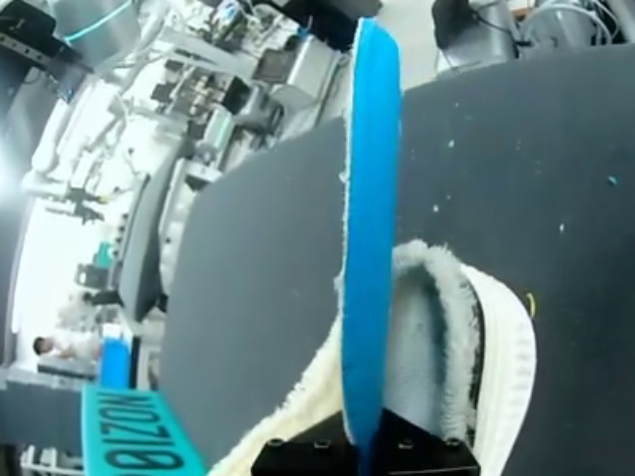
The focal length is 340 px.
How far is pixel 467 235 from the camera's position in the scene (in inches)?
6.32

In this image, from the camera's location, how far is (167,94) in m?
3.010

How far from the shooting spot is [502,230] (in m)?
0.145

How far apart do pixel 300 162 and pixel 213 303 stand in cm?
20.3

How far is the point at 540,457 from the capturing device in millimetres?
94

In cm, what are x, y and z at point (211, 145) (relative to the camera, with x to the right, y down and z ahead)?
(-98.4, -87.6, 293.3)

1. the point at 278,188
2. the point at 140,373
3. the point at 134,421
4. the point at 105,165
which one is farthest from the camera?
the point at 105,165

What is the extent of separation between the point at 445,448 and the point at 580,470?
0.257ft

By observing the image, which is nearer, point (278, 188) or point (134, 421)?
point (278, 188)

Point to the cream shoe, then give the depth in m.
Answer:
[473, 362], 0.114 m

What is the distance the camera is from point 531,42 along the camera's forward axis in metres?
0.620

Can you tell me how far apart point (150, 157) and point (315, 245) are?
401.6 cm

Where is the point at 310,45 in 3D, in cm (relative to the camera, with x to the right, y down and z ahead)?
(-8.0, -116.7, 178.6)

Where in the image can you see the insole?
(367, 221)

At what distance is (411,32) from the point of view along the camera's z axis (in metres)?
1.524

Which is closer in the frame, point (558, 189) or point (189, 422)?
point (558, 189)

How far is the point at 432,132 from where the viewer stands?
0.201 m

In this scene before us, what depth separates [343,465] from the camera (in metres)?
0.067
